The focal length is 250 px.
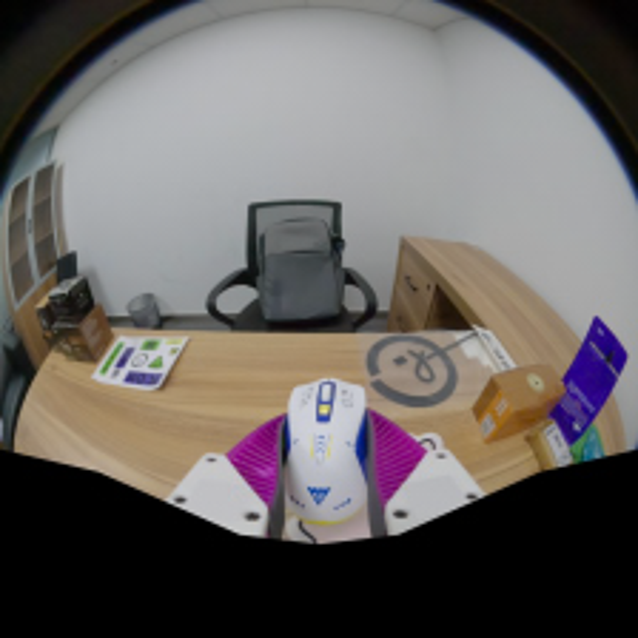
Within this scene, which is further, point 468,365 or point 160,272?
point 160,272

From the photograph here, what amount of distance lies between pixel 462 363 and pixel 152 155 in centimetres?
189.9

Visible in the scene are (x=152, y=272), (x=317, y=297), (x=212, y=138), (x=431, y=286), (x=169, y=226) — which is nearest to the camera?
(x=431, y=286)

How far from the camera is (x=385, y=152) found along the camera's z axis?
1185 millimetres

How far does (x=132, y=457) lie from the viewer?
217mm

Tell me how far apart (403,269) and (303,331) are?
0.568 metres

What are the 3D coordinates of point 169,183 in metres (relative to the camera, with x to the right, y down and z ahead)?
(-0.961, -0.862, 1.200)

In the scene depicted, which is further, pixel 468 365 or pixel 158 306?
pixel 158 306

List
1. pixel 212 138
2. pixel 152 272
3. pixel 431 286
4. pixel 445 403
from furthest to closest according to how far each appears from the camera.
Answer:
pixel 152 272 → pixel 212 138 → pixel 431 286 → pixel 445 403

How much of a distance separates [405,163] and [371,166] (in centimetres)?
21.8

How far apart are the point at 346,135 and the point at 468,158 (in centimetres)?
77.0

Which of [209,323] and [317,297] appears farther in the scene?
[209,323]

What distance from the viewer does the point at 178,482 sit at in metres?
0.208

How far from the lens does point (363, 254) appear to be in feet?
5.060

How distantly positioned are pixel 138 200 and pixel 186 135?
0.566 m

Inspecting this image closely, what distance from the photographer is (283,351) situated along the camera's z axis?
0.420 metres

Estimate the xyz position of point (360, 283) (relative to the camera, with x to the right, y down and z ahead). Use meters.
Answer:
(0.160, -0.137, 0.965)

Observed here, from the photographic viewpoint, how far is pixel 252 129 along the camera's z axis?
3.550 feet

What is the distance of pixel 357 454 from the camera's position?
0.114 m

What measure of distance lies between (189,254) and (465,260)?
1.607 meters

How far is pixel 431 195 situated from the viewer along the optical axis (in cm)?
131.7

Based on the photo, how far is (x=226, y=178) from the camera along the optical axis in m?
1.236

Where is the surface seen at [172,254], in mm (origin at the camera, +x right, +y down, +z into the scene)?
(-1014, -437, 1463)
